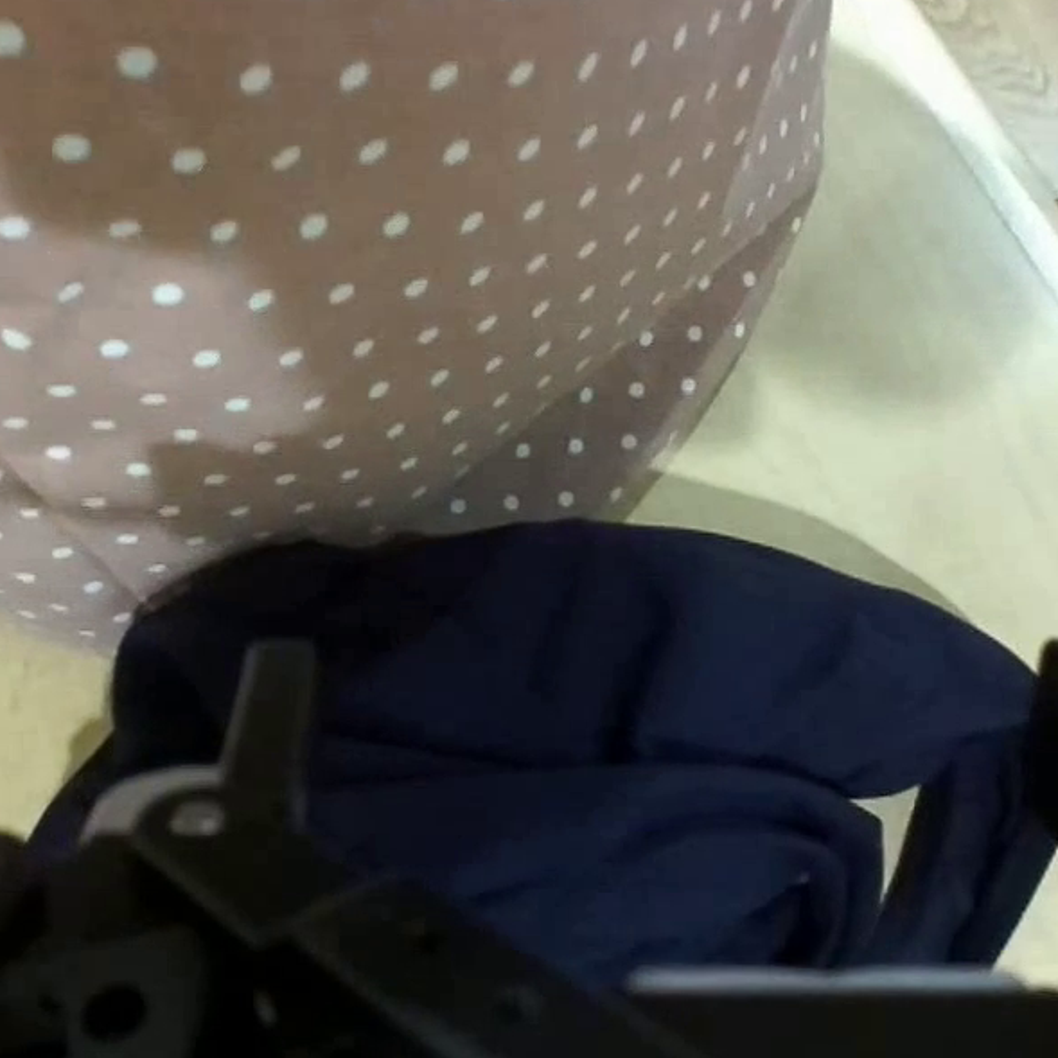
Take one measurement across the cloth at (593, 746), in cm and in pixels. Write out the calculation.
True size ≈ 24.2 cm
Edge pixels: (130, 636), (1048, 855)
Apparent size = √((1048 − 130)² + (855 − 636)²) = 944 px
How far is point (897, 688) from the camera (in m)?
0.32
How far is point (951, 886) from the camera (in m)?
0.35
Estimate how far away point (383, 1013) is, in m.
0.09
